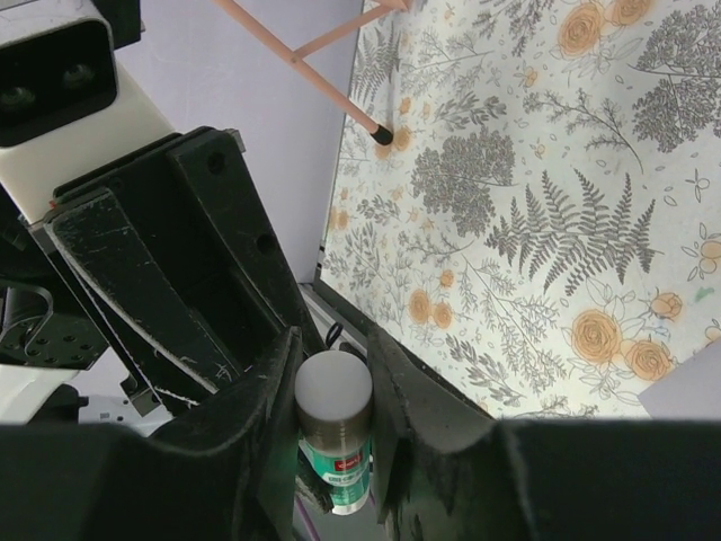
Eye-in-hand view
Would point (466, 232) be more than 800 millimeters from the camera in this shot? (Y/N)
N.
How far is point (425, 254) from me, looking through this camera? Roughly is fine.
549 millimeters.
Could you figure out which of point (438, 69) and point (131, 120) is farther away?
Point (438, 69).
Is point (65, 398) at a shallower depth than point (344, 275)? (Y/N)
Y.
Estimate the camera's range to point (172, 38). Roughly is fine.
649 millimeters.
